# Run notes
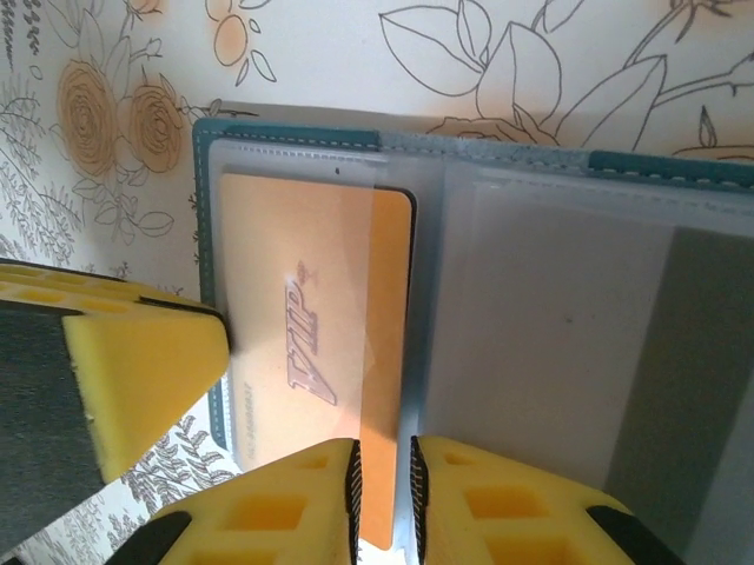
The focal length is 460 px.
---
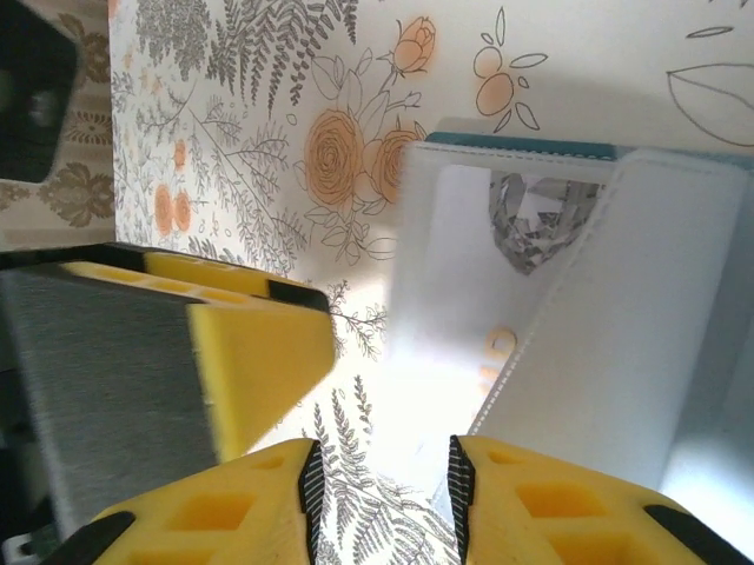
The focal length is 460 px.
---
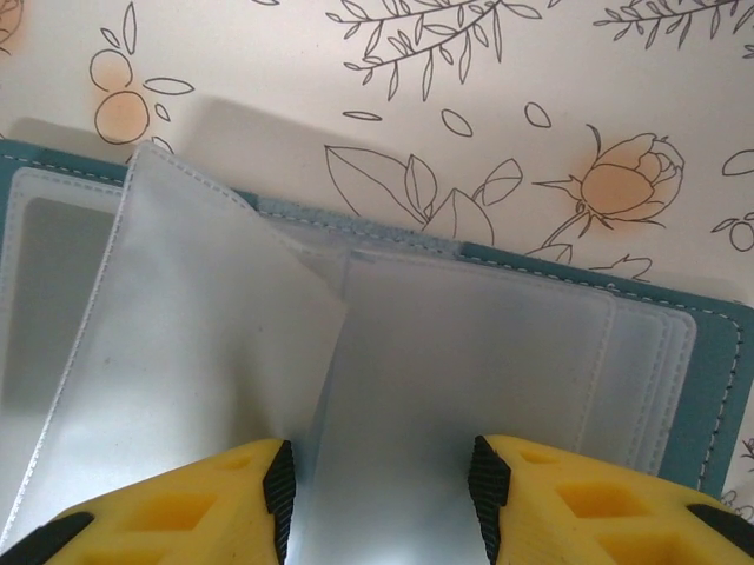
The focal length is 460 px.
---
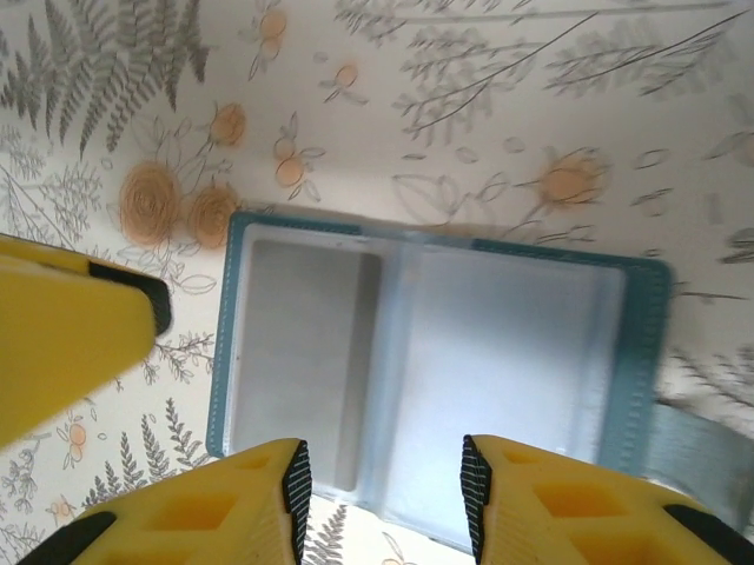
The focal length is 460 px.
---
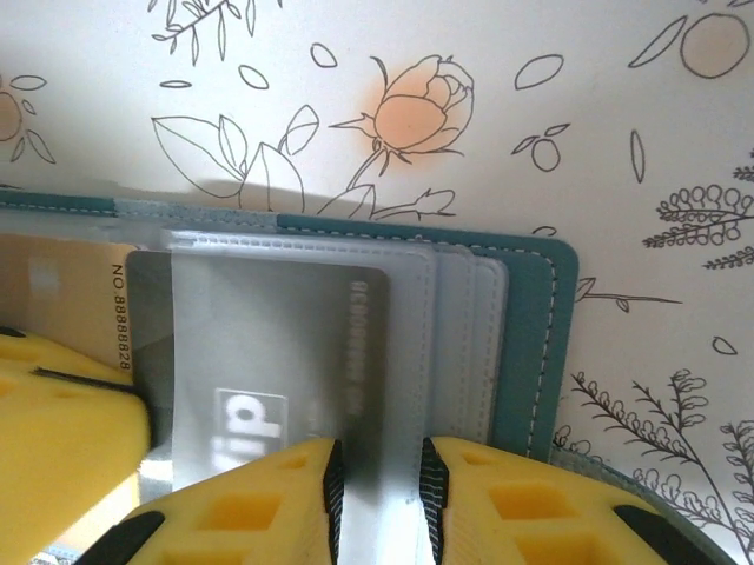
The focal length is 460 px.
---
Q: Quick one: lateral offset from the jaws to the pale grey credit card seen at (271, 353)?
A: 23mm to the left
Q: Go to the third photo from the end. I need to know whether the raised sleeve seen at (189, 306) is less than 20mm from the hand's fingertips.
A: No
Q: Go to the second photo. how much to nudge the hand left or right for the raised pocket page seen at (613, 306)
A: 52mm to the right
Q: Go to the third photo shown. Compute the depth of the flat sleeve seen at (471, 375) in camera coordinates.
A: 88mm
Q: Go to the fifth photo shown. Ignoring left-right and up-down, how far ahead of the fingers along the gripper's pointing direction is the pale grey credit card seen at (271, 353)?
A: 7mm
